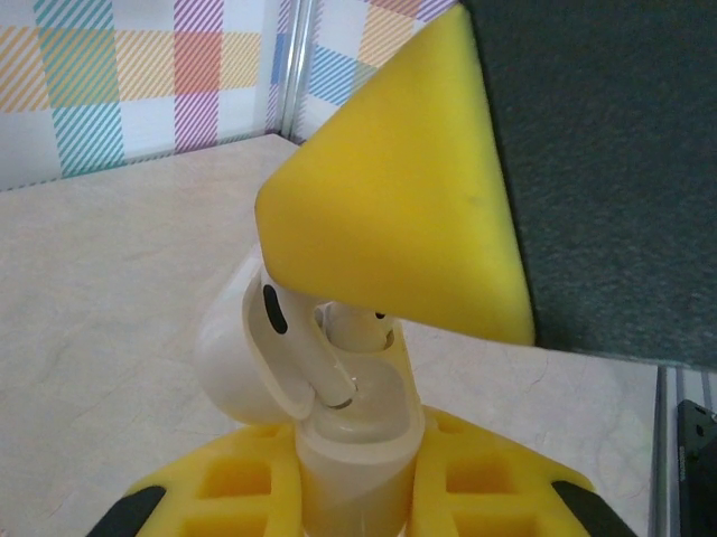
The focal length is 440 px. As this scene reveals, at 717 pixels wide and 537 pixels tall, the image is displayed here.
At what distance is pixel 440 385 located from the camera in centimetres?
41.9

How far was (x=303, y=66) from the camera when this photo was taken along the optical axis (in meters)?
0.811

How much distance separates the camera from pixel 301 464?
0.066 metres

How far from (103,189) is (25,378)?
0.298 meters

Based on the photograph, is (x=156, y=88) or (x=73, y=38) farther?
(x=156, y=88)

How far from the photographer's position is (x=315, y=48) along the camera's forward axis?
31.56 inches

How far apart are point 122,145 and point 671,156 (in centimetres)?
69.8

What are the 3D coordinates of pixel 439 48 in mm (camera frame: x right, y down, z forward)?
(8, -21, 41)

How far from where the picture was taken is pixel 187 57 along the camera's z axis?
0.640m

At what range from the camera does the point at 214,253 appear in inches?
19.62

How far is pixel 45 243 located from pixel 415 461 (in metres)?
0.502

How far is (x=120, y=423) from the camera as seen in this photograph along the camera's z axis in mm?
314

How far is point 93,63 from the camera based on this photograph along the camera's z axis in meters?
0.534

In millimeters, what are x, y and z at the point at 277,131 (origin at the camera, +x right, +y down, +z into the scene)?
(-151, -280, 888)

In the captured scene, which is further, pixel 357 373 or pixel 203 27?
pixel 203 27

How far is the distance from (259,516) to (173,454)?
0.291m

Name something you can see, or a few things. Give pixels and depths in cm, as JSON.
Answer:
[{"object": "case", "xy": [348, 446], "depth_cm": 6.4}]

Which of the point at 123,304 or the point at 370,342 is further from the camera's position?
the point at 123,304
